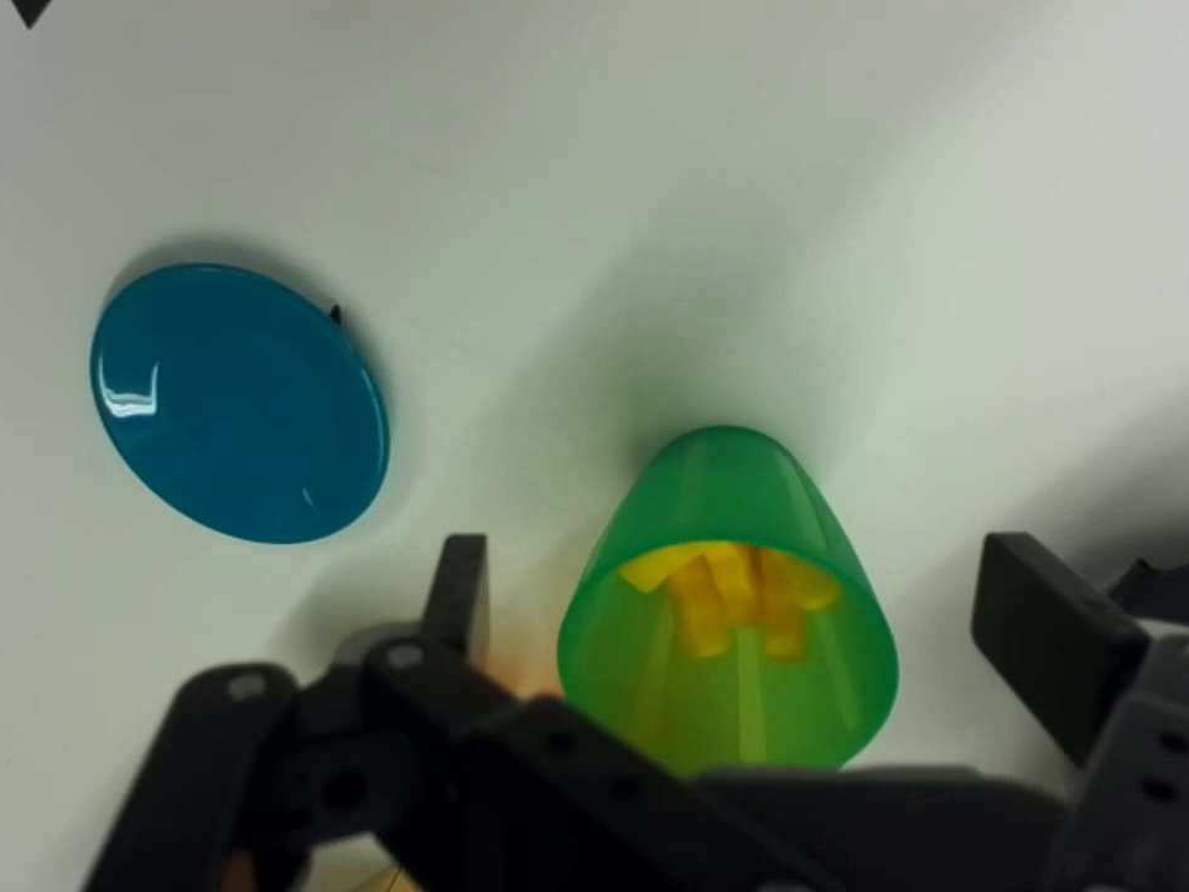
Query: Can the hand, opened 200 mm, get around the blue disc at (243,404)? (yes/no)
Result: Yes.
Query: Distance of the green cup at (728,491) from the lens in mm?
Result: 213
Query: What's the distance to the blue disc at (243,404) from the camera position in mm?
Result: 282
